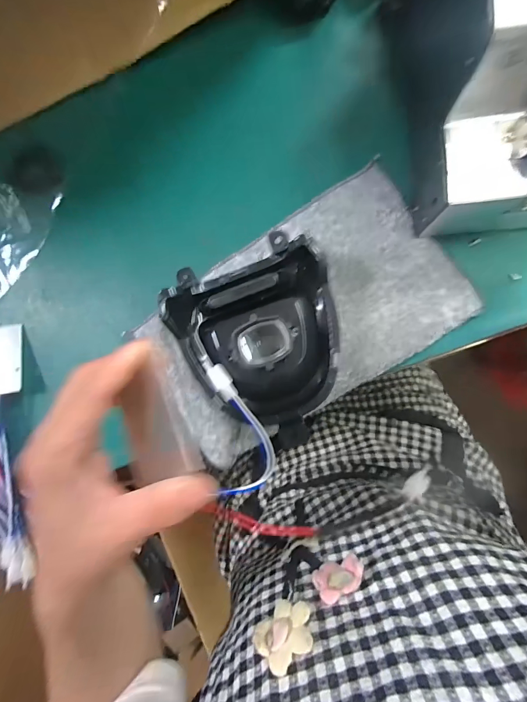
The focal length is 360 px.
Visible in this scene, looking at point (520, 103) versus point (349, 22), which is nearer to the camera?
point (520, 103)

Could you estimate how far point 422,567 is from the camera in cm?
24.5

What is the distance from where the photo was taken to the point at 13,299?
35.5 cm

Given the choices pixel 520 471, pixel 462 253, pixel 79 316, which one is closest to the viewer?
pixel 462 253

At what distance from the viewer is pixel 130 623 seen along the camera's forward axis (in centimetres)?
24.8

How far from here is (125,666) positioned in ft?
0.81

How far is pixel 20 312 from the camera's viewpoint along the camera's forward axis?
35.5 centimetres

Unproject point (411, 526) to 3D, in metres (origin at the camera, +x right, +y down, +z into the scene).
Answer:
(0.113, 0.134, 0.281)

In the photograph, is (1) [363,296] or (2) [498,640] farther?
(1) [363,296]

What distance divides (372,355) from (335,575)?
0.550 ft

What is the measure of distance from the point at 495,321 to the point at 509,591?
195 mm

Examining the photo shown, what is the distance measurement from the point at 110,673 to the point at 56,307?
0.30 m

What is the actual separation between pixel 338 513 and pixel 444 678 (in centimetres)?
15.3

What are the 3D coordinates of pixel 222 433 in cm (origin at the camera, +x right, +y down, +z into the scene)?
(-3.6, 7.1, 31.0)

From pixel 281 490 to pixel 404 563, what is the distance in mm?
195

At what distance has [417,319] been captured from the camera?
0.30 metres

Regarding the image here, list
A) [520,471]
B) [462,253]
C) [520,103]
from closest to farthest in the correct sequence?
[520,103] < [462,253] < [520,471]

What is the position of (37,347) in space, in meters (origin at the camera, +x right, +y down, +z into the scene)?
(-0.227, -0.004, 0.351)

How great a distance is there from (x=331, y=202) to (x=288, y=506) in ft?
1.00

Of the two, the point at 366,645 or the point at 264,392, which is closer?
the point at 366,645

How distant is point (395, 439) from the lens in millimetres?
473

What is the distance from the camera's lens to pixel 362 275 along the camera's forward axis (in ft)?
1.01

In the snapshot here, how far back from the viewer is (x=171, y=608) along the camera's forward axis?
29.71 inches
